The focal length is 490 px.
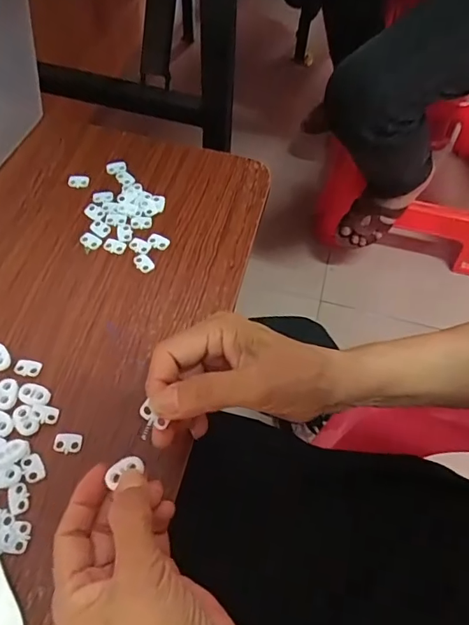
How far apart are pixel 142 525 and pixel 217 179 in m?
0.324

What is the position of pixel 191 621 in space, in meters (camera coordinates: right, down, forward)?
(-0.020, 0.143, 0.225)

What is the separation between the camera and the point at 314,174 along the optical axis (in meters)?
1.245

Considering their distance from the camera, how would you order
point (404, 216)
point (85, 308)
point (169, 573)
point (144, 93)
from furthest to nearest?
point (404, 216)
point (144, 93)
point (85, 308)
point (169, 573)

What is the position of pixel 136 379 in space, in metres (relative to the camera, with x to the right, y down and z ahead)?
(-0.073, 0.050, 0.364)

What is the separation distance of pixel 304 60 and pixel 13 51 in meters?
1.173

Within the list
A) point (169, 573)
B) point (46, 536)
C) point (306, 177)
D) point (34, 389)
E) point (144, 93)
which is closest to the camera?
point (169, 573)

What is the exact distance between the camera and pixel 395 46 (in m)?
0.597

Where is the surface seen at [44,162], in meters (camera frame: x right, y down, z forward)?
(-0.181, -0.143, 0.462)

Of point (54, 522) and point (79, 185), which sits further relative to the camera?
point (79, 185)

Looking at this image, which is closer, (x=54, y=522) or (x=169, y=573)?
(x=169, y=573)

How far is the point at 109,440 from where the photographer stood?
0.341 m

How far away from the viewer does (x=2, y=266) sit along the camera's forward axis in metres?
0.409

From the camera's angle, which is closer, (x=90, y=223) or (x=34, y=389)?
(x=34, y=389)

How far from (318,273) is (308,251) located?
0.066 metres

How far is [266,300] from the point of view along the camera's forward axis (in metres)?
0.991

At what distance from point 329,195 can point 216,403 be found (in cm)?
107.6

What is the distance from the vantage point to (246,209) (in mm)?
455

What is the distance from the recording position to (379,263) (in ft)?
3.636

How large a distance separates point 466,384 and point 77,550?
0.273 m

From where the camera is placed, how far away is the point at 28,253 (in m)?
0.416

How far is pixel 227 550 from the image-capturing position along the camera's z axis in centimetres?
34.5

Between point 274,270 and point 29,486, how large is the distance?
0.790 meters
